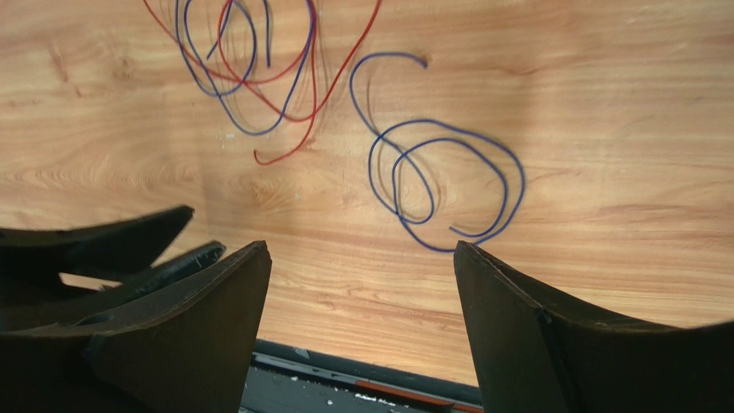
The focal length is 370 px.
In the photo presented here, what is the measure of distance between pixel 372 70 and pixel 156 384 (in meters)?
0.23

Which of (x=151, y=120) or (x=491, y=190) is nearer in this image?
(x=491, y=190)

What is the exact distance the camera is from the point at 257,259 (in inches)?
5.14

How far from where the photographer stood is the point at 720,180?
20.7 cm

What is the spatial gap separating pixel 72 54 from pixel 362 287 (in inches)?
14.07

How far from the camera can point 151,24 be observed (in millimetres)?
312

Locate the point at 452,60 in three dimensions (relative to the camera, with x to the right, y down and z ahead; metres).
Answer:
(0.058, -0.093, 0.237)

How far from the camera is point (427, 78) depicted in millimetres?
247

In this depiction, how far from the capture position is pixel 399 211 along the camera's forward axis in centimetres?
28.4

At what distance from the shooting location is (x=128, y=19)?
319 millimetres

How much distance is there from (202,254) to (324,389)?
21.1 centimetres

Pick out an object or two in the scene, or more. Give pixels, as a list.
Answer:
- blue cable coil (521,176)

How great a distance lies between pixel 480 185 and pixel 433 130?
1.98 inches

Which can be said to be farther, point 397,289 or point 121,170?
point 121,170

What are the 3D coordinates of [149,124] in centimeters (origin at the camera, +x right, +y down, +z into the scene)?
(-20.3, -7.7, 34.9)

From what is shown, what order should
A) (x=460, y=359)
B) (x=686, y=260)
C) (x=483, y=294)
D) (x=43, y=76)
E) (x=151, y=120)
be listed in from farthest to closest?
(x=43, y=76), (x=151, y=120), (x=460, y=359), (x=686, y=260), (x=483, y=294)

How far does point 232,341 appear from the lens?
106 millimetres

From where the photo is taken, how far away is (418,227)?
0.928 ft
